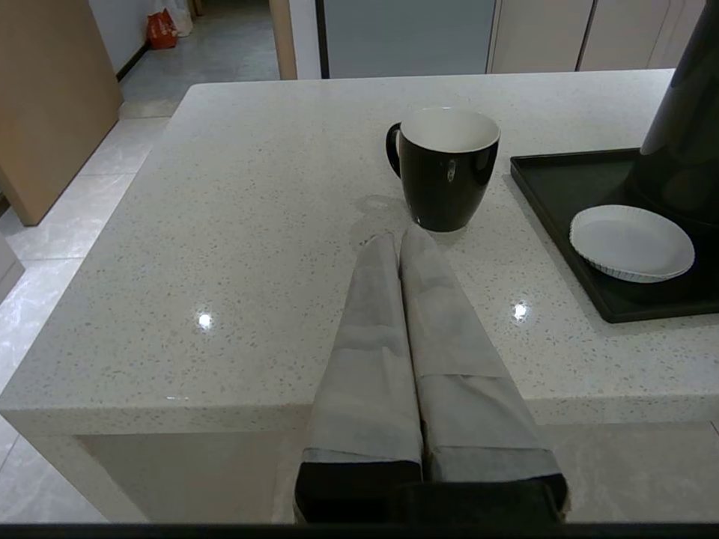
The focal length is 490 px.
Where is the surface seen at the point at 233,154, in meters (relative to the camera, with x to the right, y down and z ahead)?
(-0.158, -0.143, 0.607)

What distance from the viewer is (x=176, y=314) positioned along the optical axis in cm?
40.4

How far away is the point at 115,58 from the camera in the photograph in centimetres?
297.3

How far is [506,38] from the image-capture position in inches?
72.94

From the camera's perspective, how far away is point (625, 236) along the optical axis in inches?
18.09

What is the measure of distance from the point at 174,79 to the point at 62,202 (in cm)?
142.8

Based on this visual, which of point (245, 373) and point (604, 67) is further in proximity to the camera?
point (604, 67)

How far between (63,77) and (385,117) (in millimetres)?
2099

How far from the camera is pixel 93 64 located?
2435 millimetres

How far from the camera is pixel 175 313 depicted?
405mm

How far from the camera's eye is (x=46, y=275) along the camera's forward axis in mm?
1655

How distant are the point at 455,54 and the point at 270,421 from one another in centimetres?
180.9

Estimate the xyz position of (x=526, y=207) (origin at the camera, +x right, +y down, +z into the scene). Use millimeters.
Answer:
(175, -65, 513)

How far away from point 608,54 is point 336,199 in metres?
1.853

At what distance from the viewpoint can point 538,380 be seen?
35.4cm

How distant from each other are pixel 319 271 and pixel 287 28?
1.993m

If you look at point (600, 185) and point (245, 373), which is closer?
point (245, 373)

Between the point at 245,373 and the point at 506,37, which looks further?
the point at 506,37

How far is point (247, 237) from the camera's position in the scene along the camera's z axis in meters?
0.479

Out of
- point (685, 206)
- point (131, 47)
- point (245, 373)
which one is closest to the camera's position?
point (245, 373)

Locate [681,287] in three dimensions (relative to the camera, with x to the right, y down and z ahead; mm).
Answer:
(274, 16, 413)

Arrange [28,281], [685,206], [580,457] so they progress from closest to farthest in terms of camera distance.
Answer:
[685,206] → [580,457] → [28,281]

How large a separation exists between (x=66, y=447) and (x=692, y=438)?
1.339m
